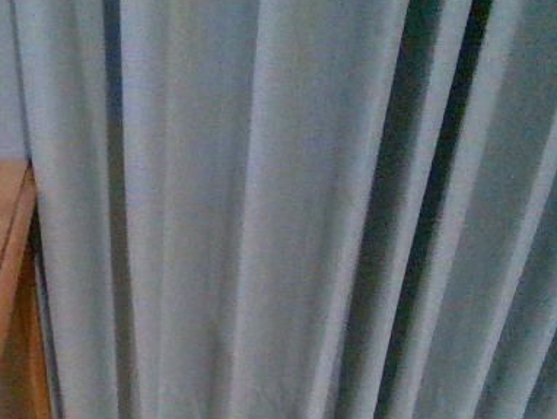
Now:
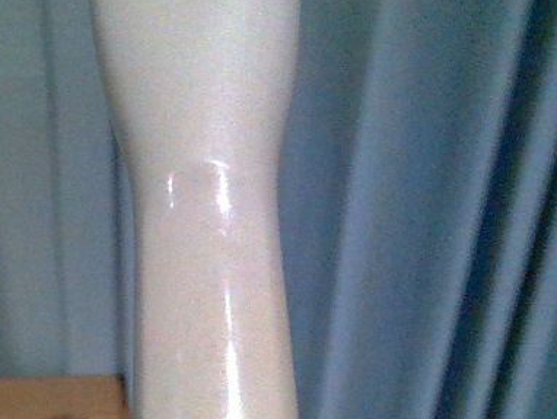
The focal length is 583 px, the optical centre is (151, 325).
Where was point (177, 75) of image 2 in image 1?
out of view
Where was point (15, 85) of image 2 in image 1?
out of view
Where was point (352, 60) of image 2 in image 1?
out of view
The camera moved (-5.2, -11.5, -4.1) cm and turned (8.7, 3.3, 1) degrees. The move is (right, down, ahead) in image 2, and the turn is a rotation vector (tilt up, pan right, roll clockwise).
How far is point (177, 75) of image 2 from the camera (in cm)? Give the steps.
Match in image 1: out of view, so can't triangulate
Estimated depth ~ 9.3 cm
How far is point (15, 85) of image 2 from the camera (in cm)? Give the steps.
Match in image 1: out of view, so can't triangulate
Estimated depth ~ 58.7 cm
